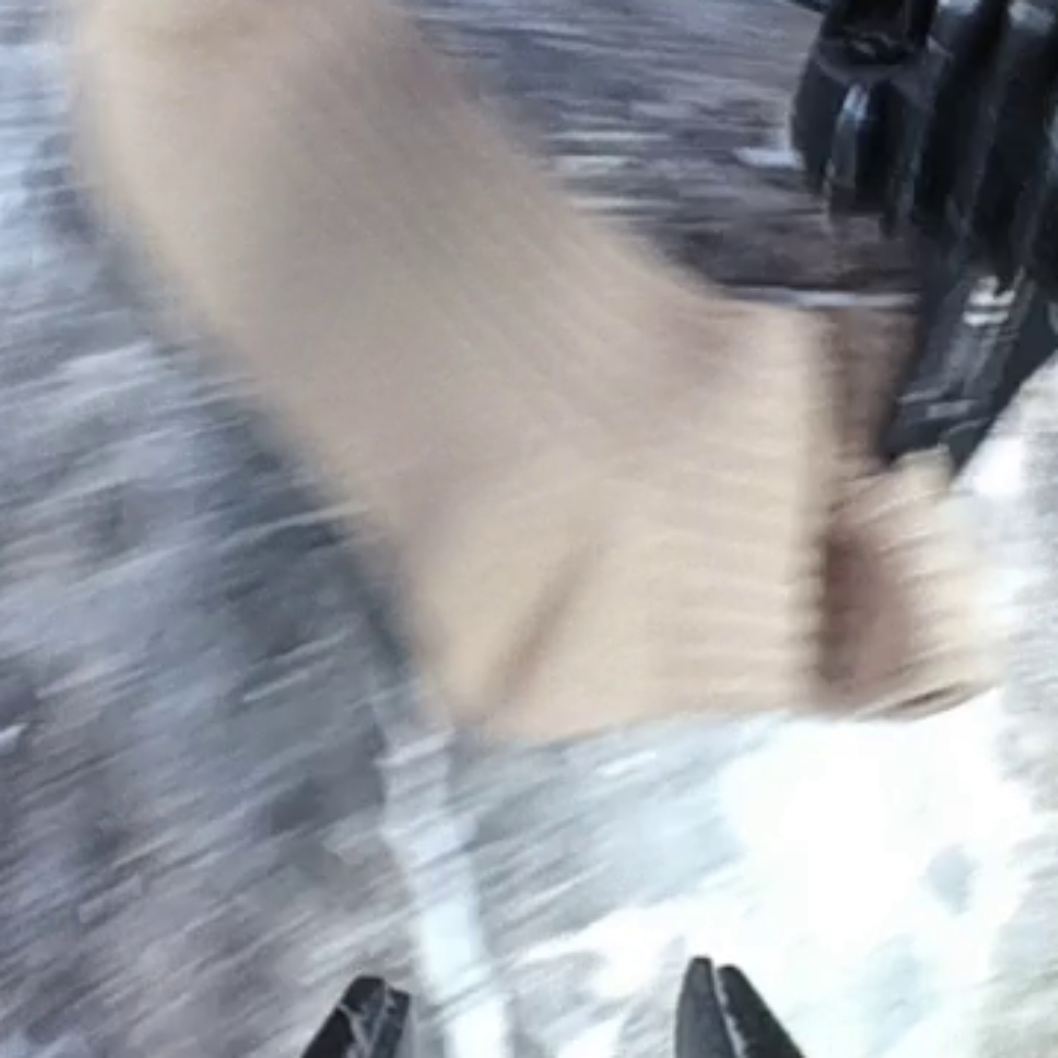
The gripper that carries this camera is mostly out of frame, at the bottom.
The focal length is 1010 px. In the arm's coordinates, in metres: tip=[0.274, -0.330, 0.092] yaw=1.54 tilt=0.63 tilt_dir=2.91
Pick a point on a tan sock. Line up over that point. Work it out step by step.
Tan sock: at (586, 454)
Spot straight below the gripper: (483, 873)
Offset right in the image ≈ 0.020 m
Offset up in the image ≈ 0.075 m
Image right, in the arm's axes = (cos(yaw), sin(yaw)) = (cos(1.54), sin(1.54)) = (0.031, 1.000)
Image up, in the arm's axes = (-sin(yaw), cos(yaw)) = (-1.000, 0.031)
Move = offset right × image right + offset up × image up = 0.020 × (0.031, 1.000) + 0.075 × (-1.000, 0.031) = (-0.074, 0.022) m
New position = tip + move = (0.274, -0.330) + (-0.074, 0.022) = (0.200, -0.308) m
Length of the move = √((-0.074)² + 0.022²) = 0.077 m
Already lined up (within 0.02 m)? 0.077 ≥ 0.02, so no
